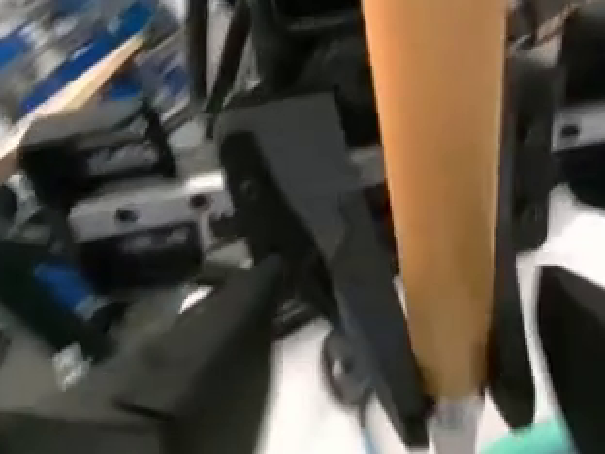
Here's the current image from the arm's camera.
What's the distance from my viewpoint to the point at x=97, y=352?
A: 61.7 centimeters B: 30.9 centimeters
A

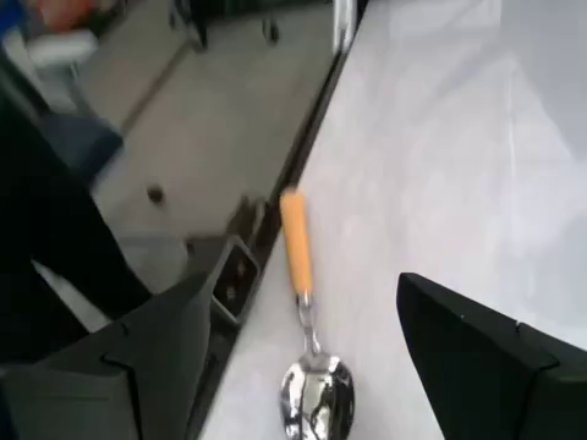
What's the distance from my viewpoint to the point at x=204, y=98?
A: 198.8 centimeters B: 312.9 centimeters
A

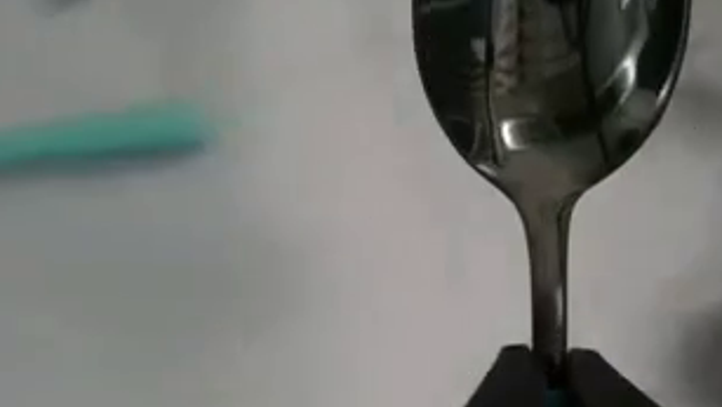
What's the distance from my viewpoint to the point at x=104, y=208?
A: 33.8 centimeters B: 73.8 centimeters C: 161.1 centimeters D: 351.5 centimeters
A

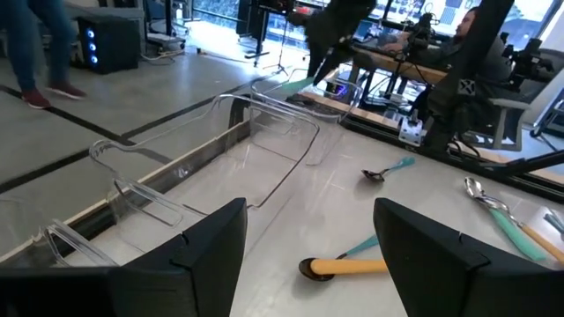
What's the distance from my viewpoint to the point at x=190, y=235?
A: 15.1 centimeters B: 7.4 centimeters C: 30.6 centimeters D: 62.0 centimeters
B

